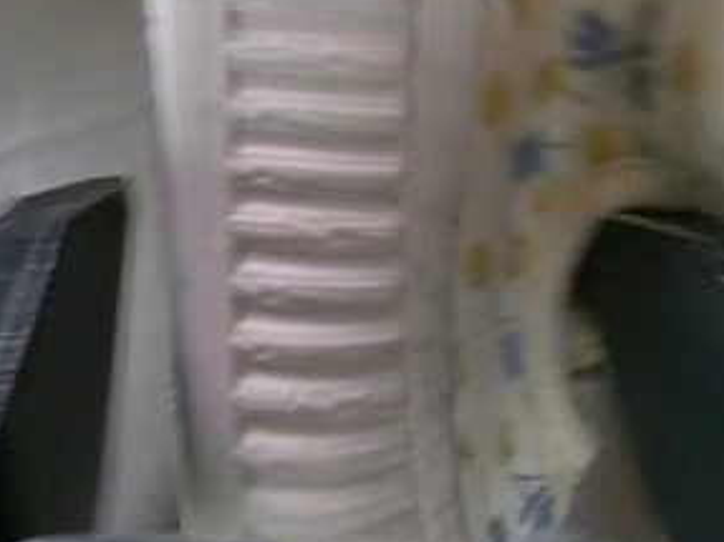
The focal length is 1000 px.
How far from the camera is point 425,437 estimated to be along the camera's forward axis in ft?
0.361

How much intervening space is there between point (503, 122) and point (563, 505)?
4.4 centimetres

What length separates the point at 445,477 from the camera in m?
0.113

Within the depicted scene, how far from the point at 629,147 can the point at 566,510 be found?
0.042 metres

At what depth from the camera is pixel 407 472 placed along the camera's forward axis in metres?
0.111

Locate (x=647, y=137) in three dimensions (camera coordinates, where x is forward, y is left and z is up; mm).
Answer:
(93, -26, 12)

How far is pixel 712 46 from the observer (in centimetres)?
8.4

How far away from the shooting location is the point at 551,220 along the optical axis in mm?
100

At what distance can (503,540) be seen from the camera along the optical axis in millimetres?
117

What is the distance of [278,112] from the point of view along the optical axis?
0.091m

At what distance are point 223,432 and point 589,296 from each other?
1.60 inches

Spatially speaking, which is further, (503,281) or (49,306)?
(503,281)

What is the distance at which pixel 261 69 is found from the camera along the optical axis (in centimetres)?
8.9

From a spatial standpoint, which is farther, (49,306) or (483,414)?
(483,414)

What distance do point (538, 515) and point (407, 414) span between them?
2.0 cm

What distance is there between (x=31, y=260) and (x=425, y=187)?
3.7cm

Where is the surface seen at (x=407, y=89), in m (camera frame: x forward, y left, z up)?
(0.090, -0.004, 0.017)

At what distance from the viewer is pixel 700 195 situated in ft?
0.301

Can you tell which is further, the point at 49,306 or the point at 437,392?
the point at 437,392

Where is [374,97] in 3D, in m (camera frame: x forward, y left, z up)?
(0.090, -0.001, 0.016)
